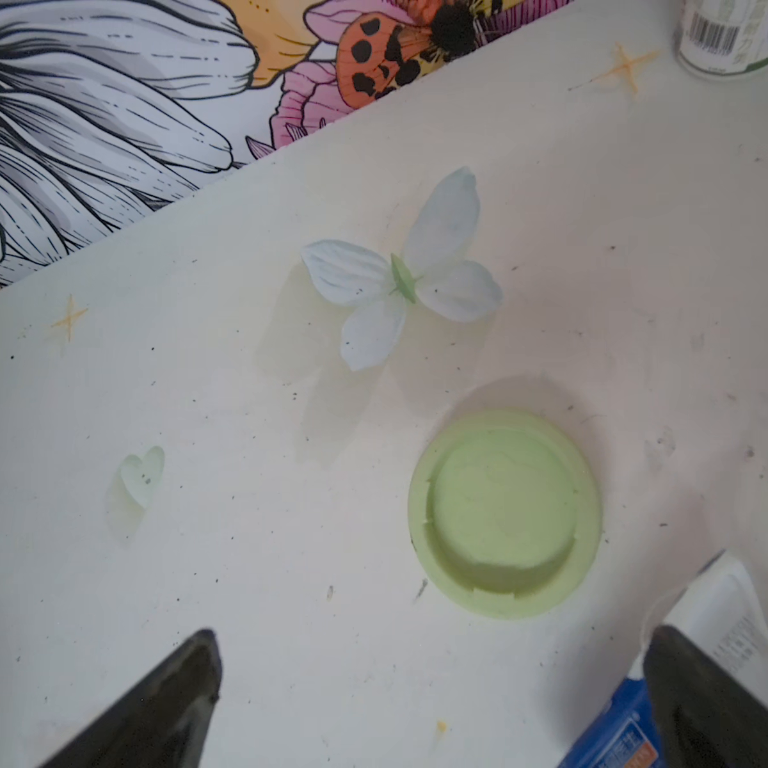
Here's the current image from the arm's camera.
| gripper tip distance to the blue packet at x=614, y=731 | 9 cm |
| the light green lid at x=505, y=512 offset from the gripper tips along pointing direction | 8 cm |
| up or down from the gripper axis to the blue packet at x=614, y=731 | down |
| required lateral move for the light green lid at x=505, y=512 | right |
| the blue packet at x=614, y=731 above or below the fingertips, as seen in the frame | below |
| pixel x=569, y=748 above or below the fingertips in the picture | below |
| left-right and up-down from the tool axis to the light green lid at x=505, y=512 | right: 3 cm and down: 4 cm |
